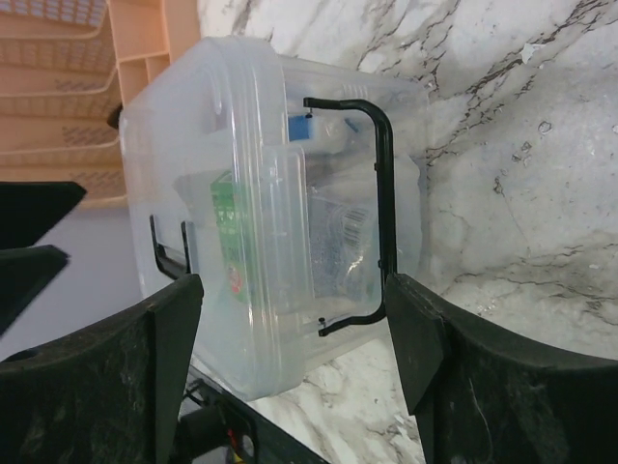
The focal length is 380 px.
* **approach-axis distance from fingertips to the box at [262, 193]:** 0.033 m
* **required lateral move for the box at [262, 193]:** left
